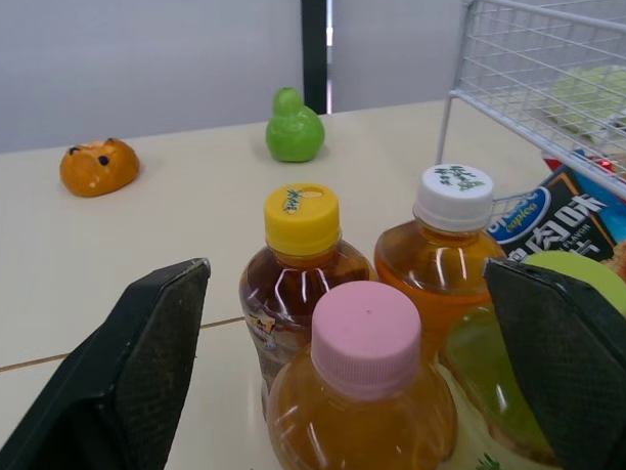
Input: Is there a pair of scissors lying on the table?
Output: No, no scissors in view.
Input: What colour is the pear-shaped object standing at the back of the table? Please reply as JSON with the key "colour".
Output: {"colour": "green"}
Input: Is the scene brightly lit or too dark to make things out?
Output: Well lit, easy to make out.
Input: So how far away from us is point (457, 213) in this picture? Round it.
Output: 16 cm
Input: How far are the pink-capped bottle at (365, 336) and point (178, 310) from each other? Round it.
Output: 5 cm
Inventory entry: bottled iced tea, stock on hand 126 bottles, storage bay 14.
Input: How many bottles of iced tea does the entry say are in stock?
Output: 126 bottles
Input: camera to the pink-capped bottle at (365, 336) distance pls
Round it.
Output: 11 cm
